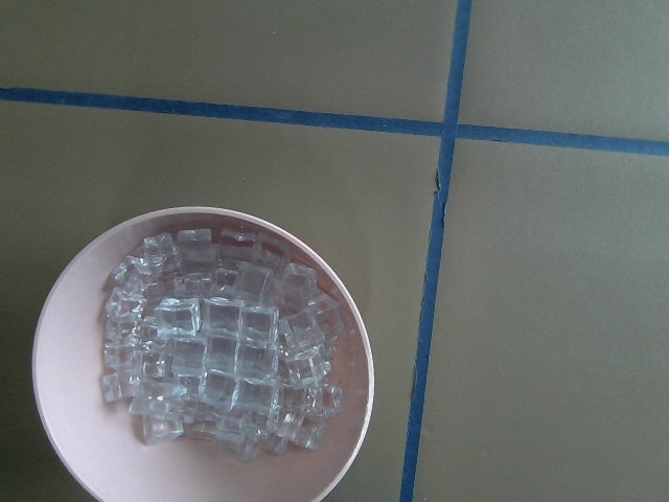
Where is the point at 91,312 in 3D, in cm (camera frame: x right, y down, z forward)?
(-16.3, 4.2, 32.1)

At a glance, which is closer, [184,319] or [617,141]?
[184,319]

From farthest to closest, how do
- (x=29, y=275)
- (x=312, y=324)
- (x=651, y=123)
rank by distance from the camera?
(x=29, y=275) > (x=651, y=123) > (x=312, y=324)

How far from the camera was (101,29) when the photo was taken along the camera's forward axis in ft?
1.177

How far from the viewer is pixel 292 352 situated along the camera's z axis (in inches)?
12.70

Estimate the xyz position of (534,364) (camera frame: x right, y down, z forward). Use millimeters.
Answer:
(153, 88, 371)

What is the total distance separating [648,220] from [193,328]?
0.335 m

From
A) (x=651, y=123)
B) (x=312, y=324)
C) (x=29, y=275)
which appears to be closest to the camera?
(x=312, y=324)

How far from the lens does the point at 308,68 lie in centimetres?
35.5

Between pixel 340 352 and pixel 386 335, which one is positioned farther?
pixel 386 335

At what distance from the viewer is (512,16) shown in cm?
34.4

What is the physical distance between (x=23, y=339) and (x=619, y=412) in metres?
0.473

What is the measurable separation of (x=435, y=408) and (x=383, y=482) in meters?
0.074

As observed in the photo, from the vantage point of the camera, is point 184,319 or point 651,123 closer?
point 184,319

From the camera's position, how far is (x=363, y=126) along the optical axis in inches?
14.08

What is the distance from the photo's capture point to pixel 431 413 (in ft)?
1.242

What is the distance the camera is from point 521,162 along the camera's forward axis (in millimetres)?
355

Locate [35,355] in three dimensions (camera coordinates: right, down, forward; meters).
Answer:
(-0.179, 0.063, 0.287)

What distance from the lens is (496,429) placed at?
37.8 centimetres

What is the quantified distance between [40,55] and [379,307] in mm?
320

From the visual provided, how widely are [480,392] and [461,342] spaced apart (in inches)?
1.68

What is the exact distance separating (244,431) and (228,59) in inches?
10.54

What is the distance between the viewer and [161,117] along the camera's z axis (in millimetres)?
364
